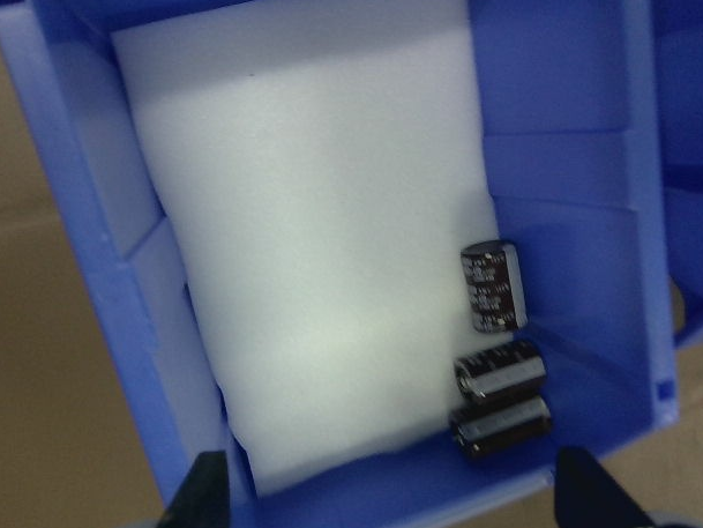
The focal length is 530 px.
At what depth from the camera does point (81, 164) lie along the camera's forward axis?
6.14 inches

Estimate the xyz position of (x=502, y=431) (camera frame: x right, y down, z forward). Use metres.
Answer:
(0.083, 0.092, 0.294)

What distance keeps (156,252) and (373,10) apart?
0.160m

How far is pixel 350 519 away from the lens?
0.902 ft

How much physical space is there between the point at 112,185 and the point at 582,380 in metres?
0.230

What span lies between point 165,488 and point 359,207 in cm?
16.4

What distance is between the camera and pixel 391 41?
27.2cm

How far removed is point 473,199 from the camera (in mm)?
299

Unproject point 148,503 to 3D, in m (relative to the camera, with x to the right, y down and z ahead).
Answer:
(-0.123, 0.145, 0.323)

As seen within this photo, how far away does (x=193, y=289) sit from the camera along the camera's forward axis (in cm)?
27.7

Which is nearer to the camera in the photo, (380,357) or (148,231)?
(148,231)

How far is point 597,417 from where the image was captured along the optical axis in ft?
0.851

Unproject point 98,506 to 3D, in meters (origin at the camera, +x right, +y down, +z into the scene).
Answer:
(-0.151, 0.145, 0.317)

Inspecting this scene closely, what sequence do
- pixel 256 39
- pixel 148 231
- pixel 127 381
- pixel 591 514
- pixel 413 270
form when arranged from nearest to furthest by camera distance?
1. pixel 591 514
2. pixel 127 381
3. pixel 148 231
4. pixel 256 39
5. pixel 413 270

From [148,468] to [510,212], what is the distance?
258 millimetres

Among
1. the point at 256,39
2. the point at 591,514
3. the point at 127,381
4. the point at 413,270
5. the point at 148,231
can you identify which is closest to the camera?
the point at 591,514

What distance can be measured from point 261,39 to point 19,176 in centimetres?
13.8

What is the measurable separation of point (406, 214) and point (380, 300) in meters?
0.051

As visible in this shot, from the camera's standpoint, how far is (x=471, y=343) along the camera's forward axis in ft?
1.043

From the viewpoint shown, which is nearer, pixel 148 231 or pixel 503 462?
pixel 148 231

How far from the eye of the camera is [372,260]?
295 mm

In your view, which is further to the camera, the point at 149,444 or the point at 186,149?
the point at 186,149

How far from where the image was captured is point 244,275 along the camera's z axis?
0.283 meters
